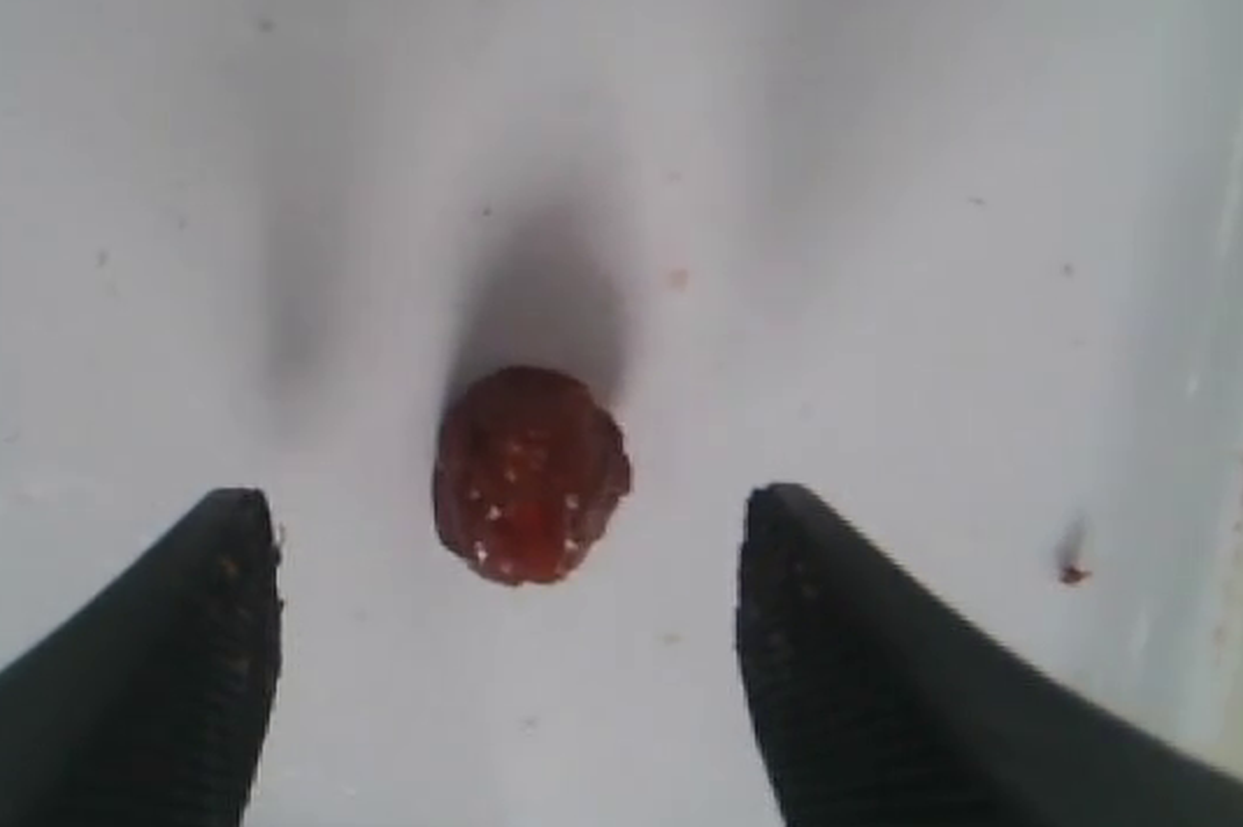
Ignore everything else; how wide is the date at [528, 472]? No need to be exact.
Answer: 2 centimeters
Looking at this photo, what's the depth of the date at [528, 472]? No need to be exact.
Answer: 12 centimeters
